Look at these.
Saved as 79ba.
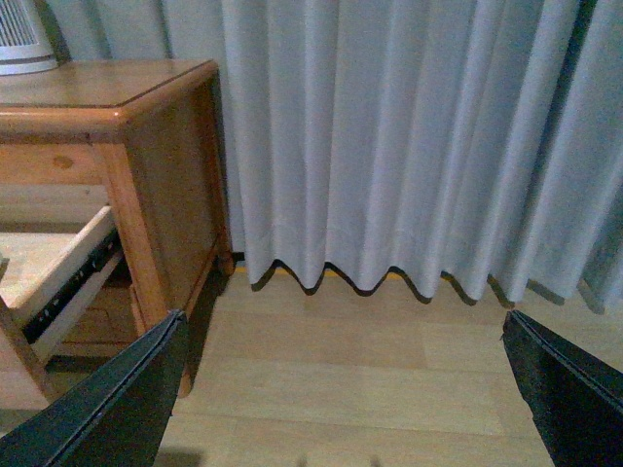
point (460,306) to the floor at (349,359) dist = 31.3 cm
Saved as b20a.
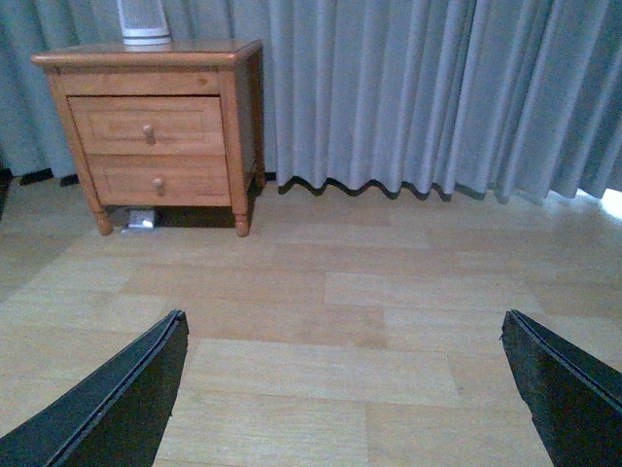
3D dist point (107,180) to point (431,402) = 93.9 cm
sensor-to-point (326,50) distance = 108.2 cm
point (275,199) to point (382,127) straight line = 43.0 cm
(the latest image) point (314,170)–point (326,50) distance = 37.1 cm
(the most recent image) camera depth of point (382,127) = 121.2 cm
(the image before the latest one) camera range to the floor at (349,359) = 77.3 cm
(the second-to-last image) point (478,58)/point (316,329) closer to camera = point (478,58)
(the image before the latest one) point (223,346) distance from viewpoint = 79.6 cm
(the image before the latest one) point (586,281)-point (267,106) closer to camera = point (267,106)
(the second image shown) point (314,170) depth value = 129.2 cm
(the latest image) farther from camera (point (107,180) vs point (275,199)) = point (275,199)
